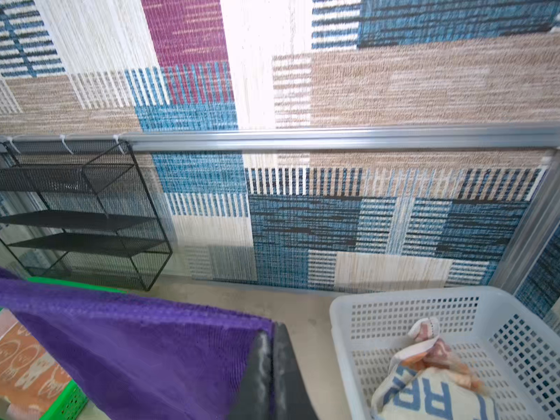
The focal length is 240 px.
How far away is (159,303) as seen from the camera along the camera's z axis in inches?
4.10

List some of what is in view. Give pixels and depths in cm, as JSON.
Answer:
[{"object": "lettered towel", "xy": [425, 389], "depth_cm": 36.7}]

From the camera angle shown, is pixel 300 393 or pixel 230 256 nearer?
pixel 300 393

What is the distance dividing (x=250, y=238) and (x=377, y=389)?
378mm

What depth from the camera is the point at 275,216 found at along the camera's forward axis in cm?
56.5

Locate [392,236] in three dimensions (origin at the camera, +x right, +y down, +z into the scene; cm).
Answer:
(25.2, 5.5, 54.8)

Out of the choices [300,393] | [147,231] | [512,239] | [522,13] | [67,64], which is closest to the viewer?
[300,393]

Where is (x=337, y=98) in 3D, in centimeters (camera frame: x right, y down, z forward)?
(9.9, -18.2, 41.5)

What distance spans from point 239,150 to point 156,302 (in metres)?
0.418

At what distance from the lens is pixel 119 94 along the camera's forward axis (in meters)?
0.455

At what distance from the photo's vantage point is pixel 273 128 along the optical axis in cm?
45.7

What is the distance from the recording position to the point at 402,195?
1.633 feet

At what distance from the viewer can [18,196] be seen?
1.977 feet

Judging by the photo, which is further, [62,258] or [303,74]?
[62,258]

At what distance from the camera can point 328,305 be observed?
58.6 centimetres

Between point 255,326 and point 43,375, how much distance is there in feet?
1.962

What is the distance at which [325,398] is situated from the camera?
16.98 inches

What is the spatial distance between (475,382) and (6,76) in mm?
1017
